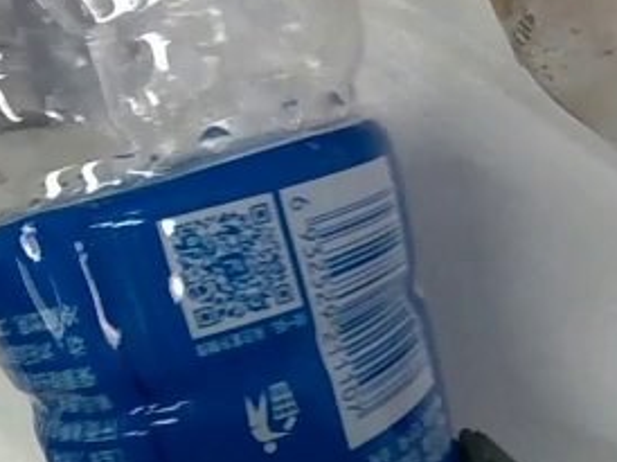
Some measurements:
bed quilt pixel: Can't see any bed quilt.
